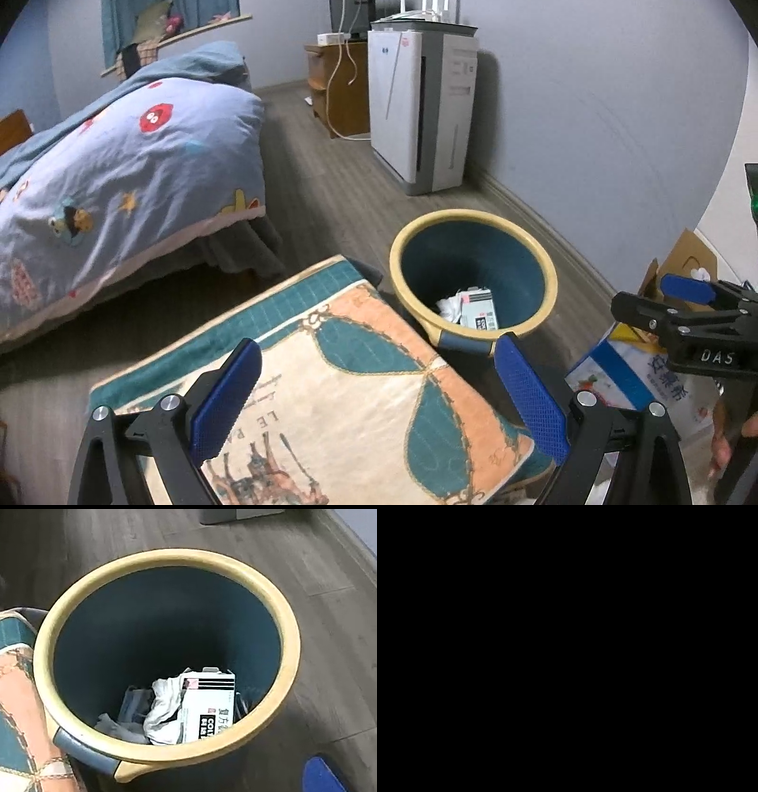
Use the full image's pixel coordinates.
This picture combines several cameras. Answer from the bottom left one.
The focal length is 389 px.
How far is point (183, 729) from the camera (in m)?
0.477
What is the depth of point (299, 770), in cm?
52.6
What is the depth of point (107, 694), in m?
0.535
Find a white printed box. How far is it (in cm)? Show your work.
Pixel: (208, 711)
Edge pixels: (181, 705), (236, 704)
Apparent size = sqrt((236 - 181)^2 + (705 - 704)^2) = 55 px
Real size ≈ 7.0 cm
Depth = focal length * real size / apparent size = 389 * 7.0 / 55 = 49.5 cm
